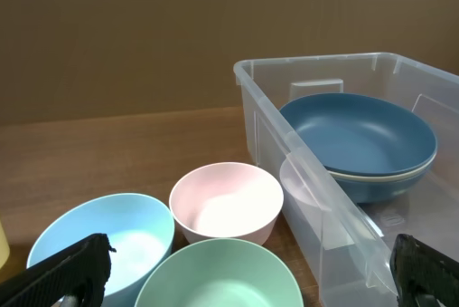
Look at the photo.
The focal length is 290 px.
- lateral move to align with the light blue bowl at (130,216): 5.2 inches left
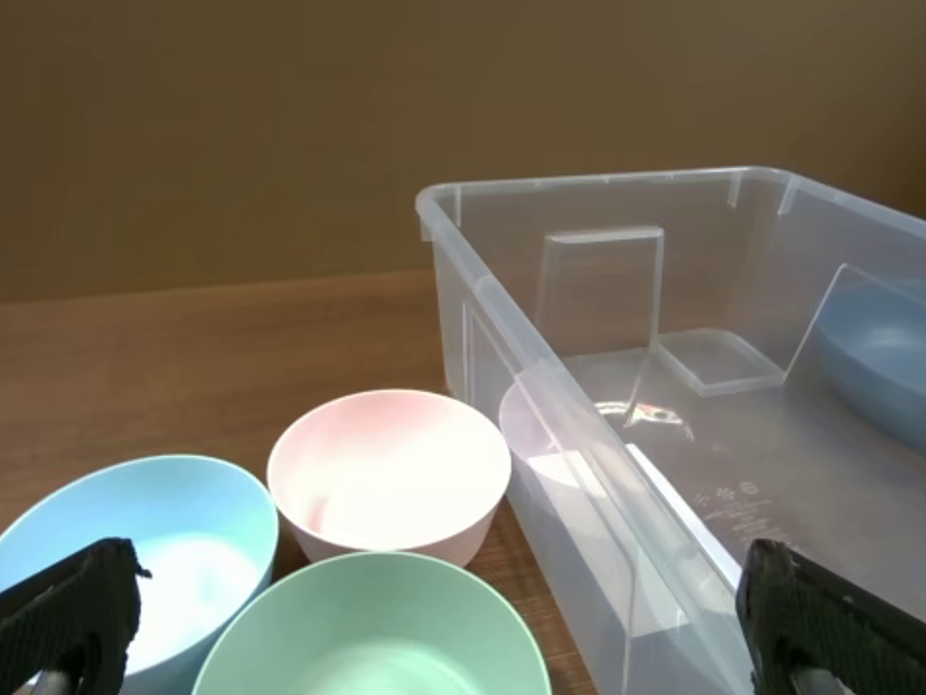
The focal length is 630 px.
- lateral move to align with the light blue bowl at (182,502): 5.2 inches left
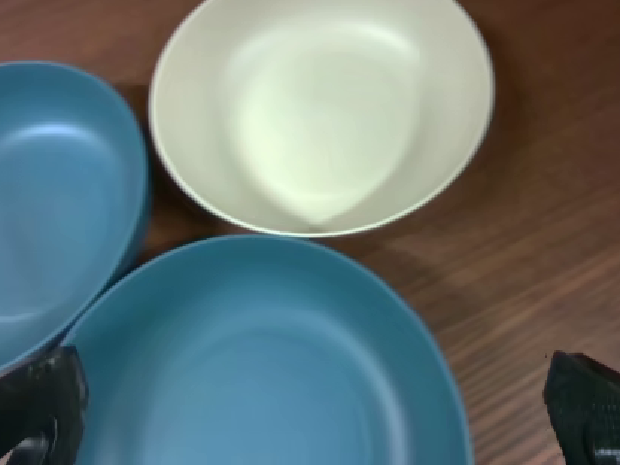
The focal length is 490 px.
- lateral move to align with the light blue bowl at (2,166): 8.9 inches left
